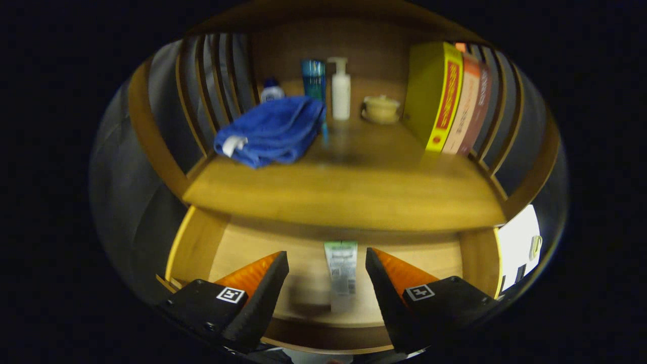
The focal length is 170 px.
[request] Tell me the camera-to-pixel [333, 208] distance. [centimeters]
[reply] 20.3
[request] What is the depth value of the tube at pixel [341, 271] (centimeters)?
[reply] 23.7
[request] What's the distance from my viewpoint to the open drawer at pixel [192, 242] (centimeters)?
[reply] 20.1
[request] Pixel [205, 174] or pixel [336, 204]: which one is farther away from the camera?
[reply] pixel [205, 174]
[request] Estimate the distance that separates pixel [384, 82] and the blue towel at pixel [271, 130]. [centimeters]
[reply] 34.3
